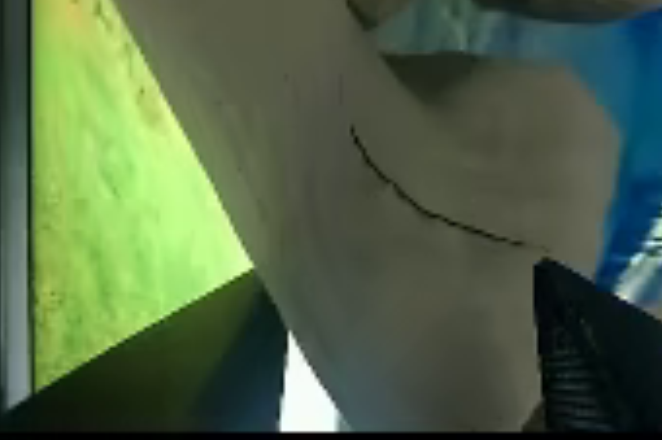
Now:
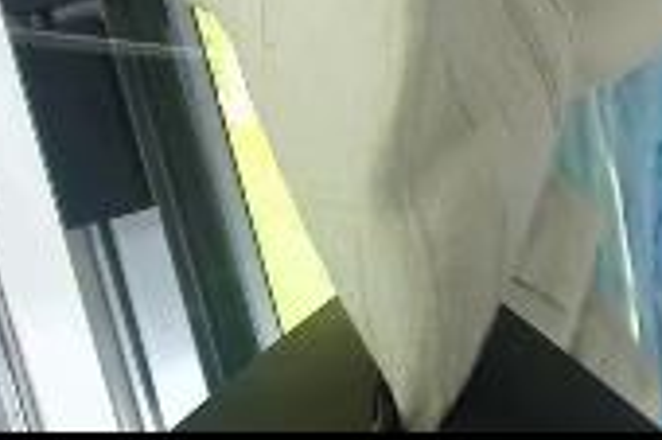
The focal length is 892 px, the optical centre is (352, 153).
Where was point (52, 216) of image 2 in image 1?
out of view
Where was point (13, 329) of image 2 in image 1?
out of view
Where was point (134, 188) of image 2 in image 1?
out of view
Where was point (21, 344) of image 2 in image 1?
out of view
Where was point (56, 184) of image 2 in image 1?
out of view
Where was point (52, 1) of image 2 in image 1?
out of view
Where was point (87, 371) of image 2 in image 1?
out of view
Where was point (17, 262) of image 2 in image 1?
out of view
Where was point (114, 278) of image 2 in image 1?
out of view
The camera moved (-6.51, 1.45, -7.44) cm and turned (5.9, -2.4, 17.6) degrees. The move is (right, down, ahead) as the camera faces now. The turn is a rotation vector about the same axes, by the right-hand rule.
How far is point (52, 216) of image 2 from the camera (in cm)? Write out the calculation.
Same point in image 1: out of view, so can't triangulate
Estimated depth ~ 46.8 cm
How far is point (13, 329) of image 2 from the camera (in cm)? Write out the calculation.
Same point in image 1: out of view, so can't triangulate
Estimated depth ~ 47.5 cm
